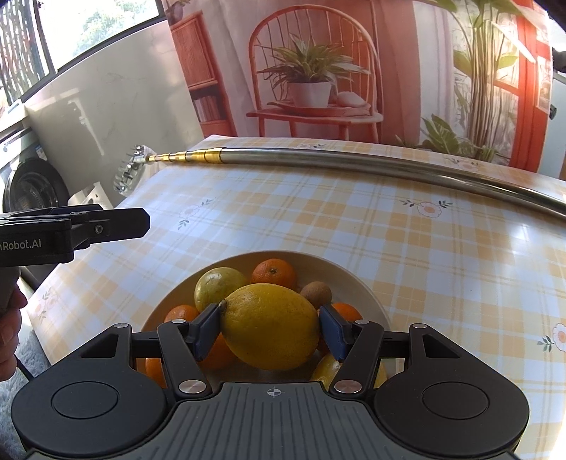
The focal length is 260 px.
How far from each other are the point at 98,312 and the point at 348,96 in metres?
0.760

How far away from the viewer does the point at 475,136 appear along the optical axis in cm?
49.4

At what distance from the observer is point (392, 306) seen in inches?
7.80

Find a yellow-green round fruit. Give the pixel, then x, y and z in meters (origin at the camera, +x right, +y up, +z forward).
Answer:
(215, 283), at (-0.041, -0.027, 0.194)

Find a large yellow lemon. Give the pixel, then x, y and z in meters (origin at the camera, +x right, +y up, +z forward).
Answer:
(271, 325), at (0.000, -0.035, 0.114)

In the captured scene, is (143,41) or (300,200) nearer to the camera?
(300,200)

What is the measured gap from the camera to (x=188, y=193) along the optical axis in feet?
1.343

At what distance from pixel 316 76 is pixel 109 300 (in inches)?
29.10

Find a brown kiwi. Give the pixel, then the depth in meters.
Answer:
(316,292), 0.194 meters

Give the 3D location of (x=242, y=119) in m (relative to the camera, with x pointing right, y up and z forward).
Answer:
(-0.102, 0.462, 0.875)

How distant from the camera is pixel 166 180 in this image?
1.537ft

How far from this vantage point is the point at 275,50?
628 millimetres

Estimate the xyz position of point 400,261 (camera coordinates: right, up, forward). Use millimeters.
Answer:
(123, -14, 229)

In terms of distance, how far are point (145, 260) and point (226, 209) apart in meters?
0.127

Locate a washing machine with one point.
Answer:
(31, 191)

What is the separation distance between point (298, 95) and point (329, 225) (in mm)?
615

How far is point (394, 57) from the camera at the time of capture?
1.602 ft

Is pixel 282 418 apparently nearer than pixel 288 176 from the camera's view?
Yes

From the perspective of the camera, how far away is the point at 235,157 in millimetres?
438

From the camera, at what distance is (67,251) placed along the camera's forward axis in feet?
0.321

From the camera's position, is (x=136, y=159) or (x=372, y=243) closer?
(x=372, y=243)
